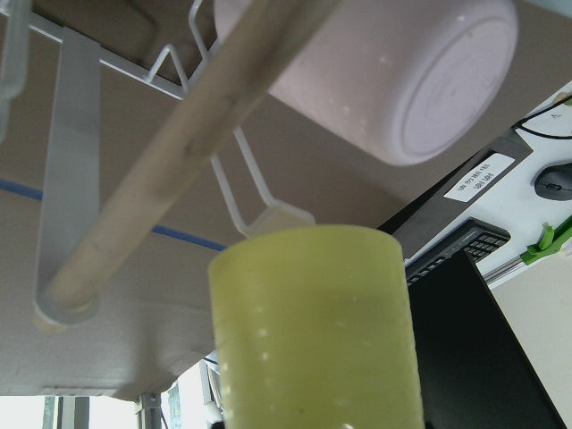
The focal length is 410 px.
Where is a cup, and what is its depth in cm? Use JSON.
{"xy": [313, 313], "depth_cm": 12.2}
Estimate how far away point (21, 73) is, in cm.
9.7
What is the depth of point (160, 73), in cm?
26.3
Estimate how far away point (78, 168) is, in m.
0.168
